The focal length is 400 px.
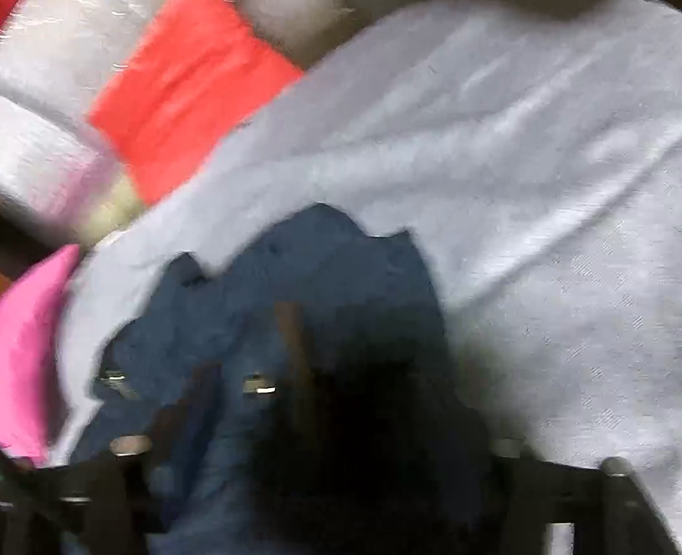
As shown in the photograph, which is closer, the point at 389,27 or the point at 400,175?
the point at 400,175

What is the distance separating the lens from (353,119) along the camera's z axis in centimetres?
35.4

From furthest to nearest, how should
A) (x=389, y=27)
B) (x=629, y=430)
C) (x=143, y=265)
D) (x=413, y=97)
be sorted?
(x=143, y=265)
(x=389, y=27)
(x=413, y=97)
(x=629, y=430)

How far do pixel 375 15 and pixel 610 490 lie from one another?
0.915 m

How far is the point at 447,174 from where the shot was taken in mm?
235

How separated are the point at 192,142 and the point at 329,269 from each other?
541 millimetres

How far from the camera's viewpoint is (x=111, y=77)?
26.96 inches

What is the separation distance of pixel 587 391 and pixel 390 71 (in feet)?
1.136

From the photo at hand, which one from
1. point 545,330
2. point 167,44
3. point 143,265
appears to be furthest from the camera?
point 167,44

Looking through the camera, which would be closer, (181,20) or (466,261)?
(466,261)

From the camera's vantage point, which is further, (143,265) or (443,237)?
(143,265)

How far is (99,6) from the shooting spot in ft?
1.852

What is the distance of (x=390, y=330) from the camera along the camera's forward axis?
172 mm

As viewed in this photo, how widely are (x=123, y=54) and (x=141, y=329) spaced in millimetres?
695

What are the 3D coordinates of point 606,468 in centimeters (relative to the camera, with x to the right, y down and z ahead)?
(6.2, 4.4, 6.8)

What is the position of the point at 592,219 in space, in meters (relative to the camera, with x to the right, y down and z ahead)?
(0.122, -0.027, 0.162)

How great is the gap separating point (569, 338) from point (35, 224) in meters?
1.173

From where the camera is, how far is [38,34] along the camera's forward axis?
1.799 feet

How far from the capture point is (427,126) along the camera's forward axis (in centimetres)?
26.9

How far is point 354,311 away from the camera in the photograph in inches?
7.37

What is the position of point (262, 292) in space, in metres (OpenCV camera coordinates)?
(-0.050, 0.010, 0.247)

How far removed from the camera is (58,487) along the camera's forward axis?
0.058 metres

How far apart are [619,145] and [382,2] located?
770mm
